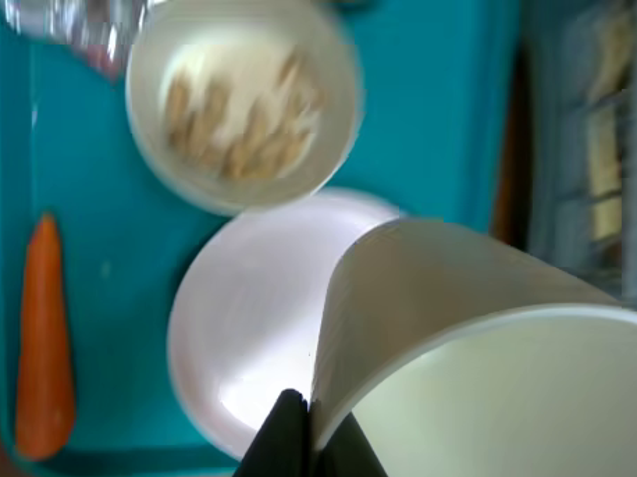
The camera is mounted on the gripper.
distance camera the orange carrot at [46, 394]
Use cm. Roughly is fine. approx. 25 centimeters
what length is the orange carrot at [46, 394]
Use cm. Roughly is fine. approx. 14 centimeters
